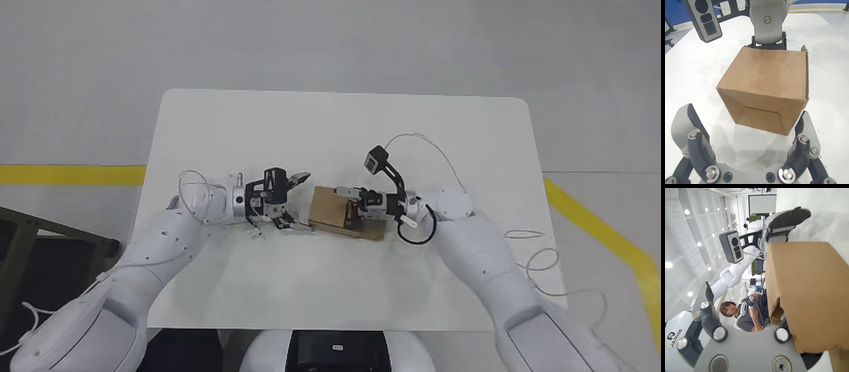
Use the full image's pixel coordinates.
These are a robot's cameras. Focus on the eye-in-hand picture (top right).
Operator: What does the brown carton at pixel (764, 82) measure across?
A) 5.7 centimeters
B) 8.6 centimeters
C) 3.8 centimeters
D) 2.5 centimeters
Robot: B)
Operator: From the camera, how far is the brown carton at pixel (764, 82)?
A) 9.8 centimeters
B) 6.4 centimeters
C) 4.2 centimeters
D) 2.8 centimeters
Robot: A)
